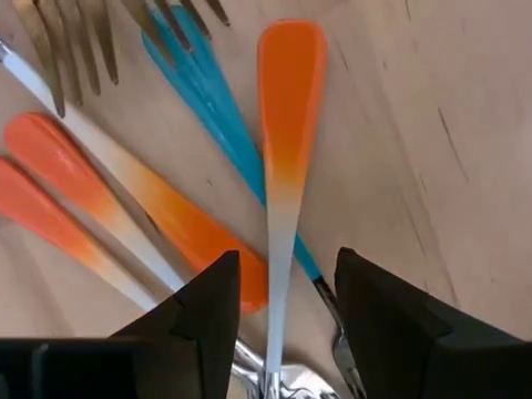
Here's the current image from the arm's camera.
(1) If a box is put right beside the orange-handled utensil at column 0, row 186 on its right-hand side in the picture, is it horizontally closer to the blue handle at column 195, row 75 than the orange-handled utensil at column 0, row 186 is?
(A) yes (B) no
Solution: A
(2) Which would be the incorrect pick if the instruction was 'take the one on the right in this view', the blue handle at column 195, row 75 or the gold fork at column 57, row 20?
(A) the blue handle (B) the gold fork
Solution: B
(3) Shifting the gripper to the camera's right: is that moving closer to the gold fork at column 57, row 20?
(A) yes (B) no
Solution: B
